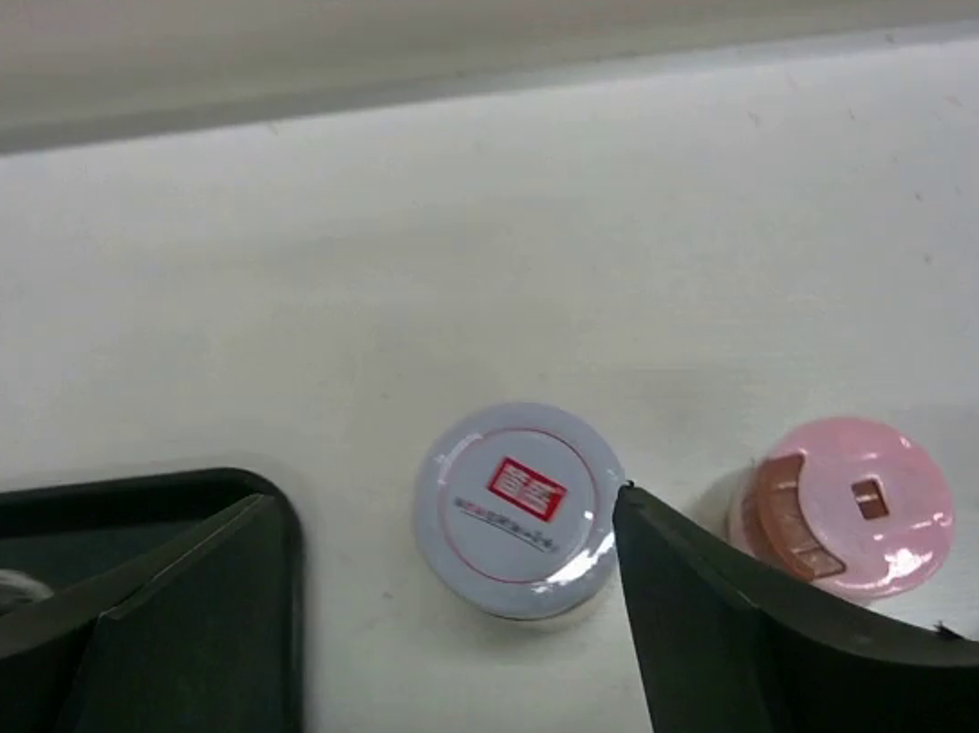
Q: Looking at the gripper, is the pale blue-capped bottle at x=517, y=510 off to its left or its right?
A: For the pale blue-capped bottle at x=517, y=510, it's right.
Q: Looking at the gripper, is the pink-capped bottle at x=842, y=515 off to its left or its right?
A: For the pink-capped bottle at x=842, y=515, it's right.
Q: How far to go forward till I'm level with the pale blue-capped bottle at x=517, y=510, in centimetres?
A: Around 2.6 centimetres forward.
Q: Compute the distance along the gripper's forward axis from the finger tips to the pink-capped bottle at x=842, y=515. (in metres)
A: 0.011 metres forward.
